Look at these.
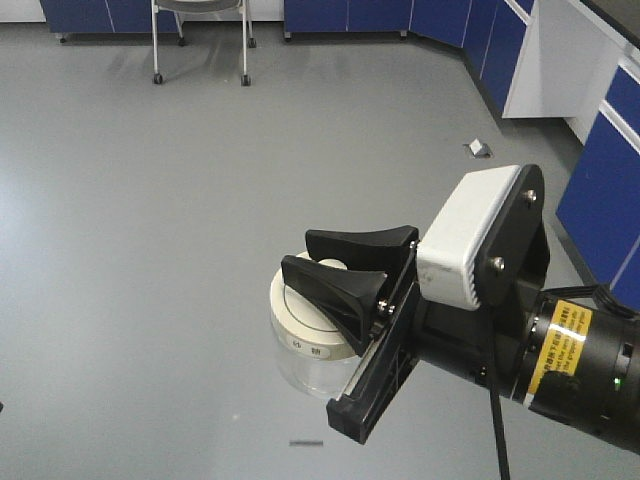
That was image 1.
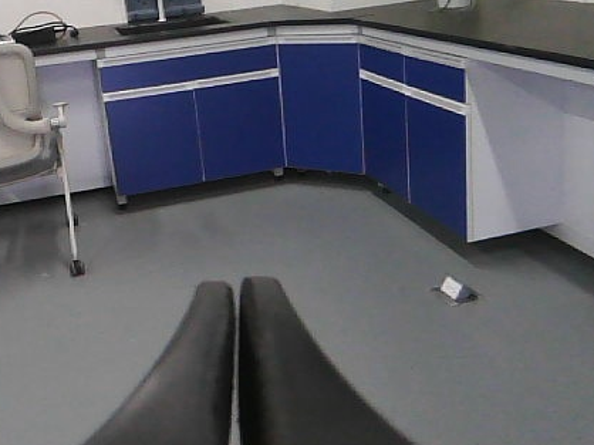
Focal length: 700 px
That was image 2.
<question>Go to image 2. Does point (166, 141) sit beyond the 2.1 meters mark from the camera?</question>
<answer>yes</answer>
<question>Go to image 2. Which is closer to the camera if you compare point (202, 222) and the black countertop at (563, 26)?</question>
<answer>the black countertop at (563, 26)</answer>
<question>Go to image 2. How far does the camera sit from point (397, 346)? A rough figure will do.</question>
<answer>1.9 meters</answer>
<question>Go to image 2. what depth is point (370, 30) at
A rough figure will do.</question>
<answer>2.7 meters</answer>
